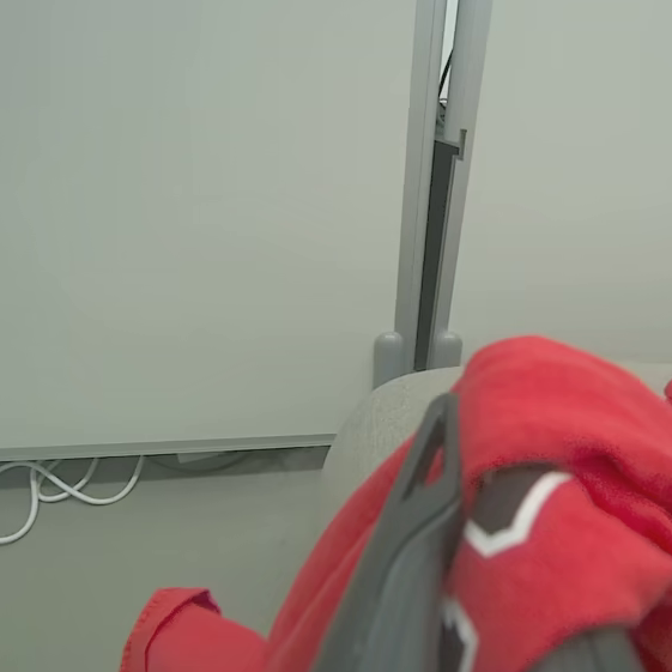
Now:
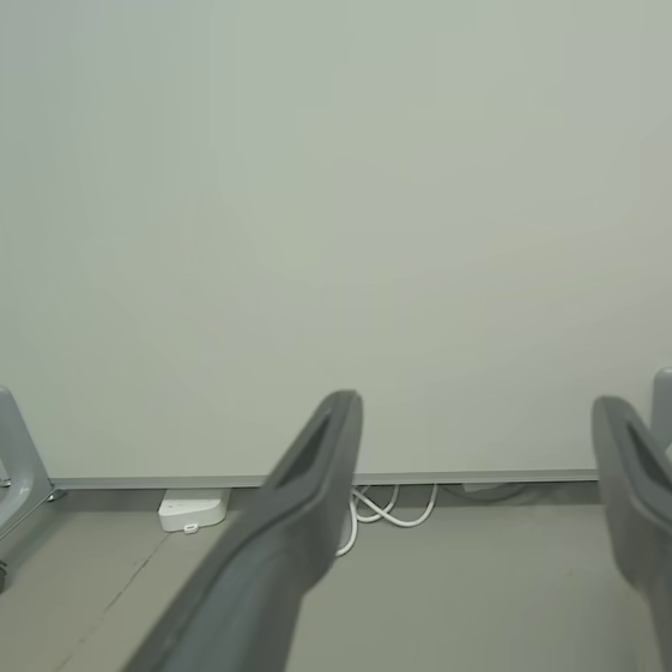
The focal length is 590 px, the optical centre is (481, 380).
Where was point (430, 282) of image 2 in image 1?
[112, 227]
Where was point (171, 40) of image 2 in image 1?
out of view
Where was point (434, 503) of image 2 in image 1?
[138, 477]
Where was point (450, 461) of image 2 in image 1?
[153, 431]
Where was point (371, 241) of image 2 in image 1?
[33, 172]
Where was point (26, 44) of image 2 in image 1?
out of view
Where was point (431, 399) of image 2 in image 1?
[123, 361]
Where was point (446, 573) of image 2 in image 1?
[142, 553]
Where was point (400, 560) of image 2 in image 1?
[88, 542]
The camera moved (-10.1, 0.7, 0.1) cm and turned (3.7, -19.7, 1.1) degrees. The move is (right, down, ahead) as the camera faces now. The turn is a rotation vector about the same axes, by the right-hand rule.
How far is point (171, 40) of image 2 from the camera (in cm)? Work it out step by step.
Match in image 1: out of view, so can't triangulate
Depth ≈ 62.8 cm
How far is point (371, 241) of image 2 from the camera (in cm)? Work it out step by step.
Match in image 1: (33, 172)
Lens distortion: too large to triangulate
Depth ≈ 72.0 cm
